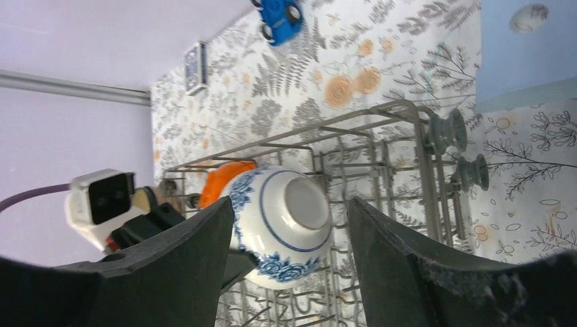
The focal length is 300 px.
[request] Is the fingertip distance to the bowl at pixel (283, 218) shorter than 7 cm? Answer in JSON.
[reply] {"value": false}
